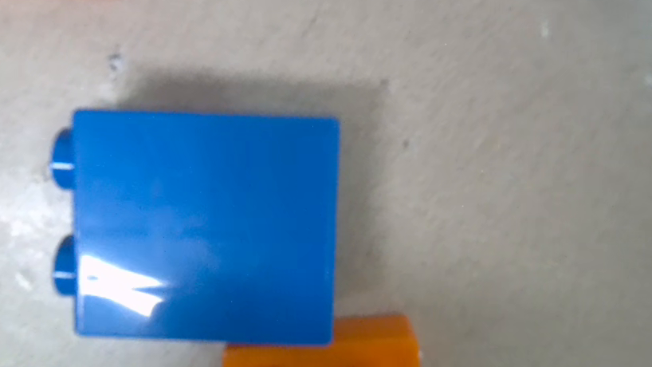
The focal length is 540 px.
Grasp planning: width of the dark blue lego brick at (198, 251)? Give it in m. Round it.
My estimate is 0.04 m.
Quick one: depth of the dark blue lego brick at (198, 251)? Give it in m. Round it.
0.08 m or so.
